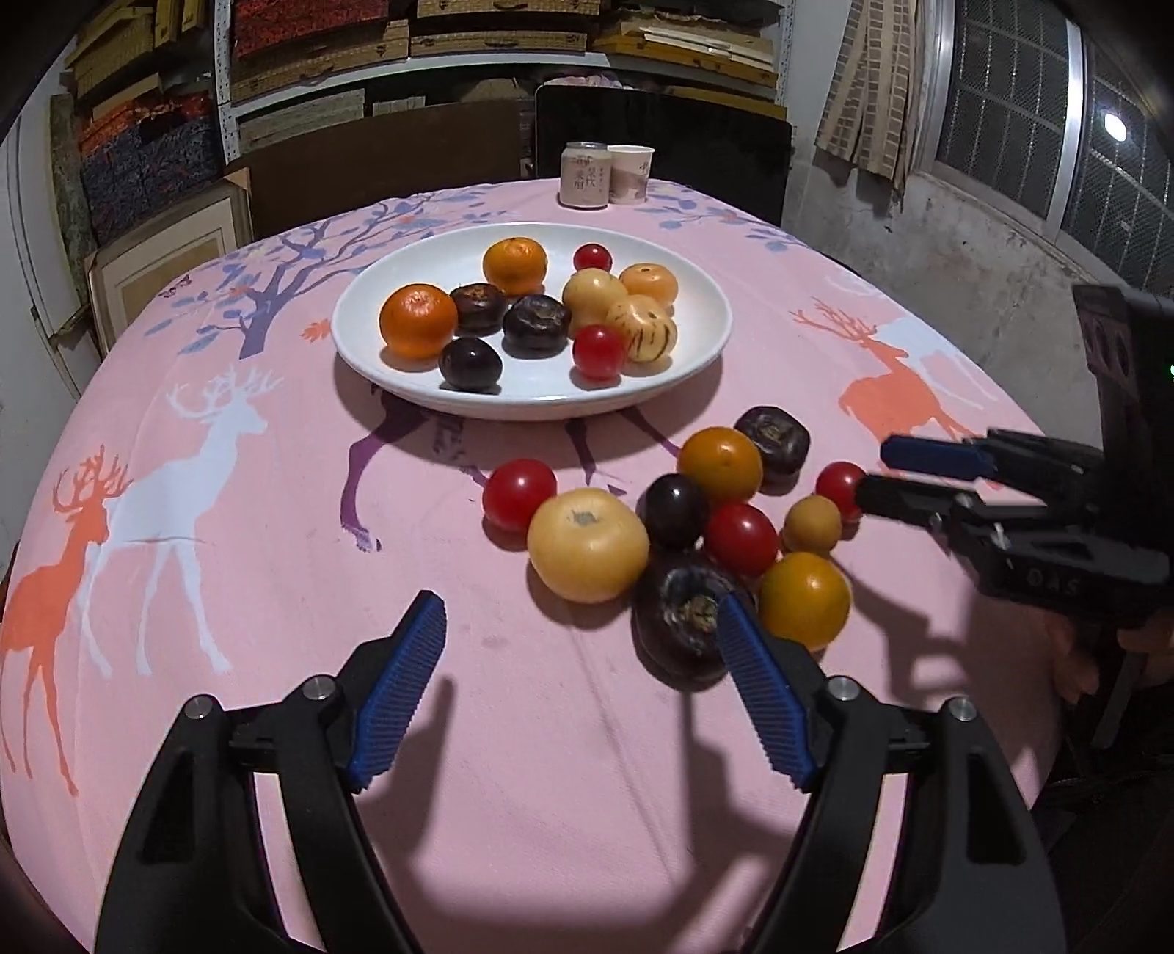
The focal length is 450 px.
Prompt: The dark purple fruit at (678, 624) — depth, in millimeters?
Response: 142 millimeters.

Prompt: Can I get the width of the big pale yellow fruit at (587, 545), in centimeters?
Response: 4.2 centimeters.

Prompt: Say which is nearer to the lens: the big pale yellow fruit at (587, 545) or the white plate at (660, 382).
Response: The big pale yellow fruit.

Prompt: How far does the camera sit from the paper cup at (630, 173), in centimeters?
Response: 50.3 centimeters.

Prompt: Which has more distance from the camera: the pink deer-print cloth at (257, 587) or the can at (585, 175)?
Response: The can.

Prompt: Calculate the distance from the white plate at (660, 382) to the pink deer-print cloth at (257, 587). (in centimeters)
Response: 20.3 centimeters.

